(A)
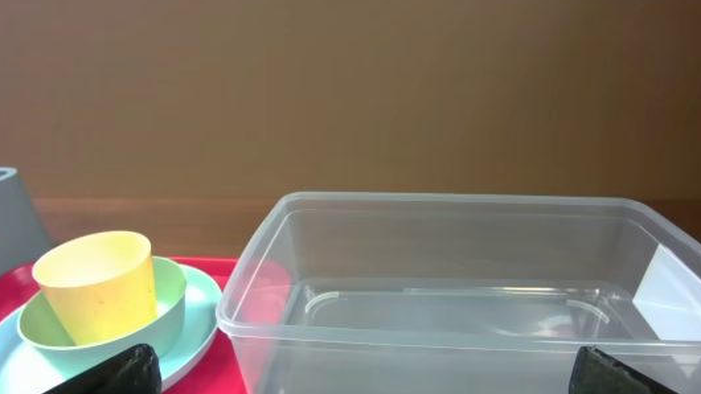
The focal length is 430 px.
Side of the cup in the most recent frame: left.
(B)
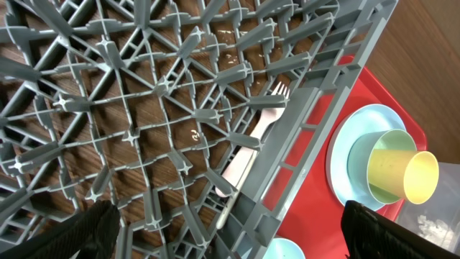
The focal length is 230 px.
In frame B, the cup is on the right.
